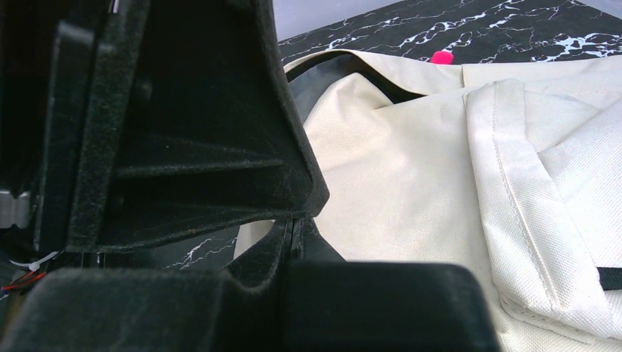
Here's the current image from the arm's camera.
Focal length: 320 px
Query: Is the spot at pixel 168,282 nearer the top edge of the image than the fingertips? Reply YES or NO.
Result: NO.
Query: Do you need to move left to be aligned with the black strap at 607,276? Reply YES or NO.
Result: NO.
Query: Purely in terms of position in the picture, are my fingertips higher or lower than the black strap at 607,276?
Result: Higher.
